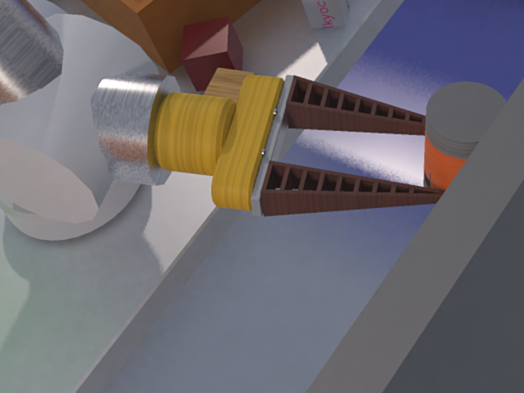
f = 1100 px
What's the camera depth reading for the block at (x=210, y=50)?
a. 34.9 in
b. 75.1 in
a.
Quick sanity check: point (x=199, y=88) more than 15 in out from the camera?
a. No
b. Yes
b.
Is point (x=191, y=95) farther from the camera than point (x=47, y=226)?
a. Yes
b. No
b.
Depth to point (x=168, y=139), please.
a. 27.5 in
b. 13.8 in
a.
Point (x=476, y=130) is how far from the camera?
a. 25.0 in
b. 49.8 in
a.
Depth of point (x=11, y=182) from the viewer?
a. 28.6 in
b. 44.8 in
a.
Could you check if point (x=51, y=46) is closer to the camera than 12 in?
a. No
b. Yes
a.
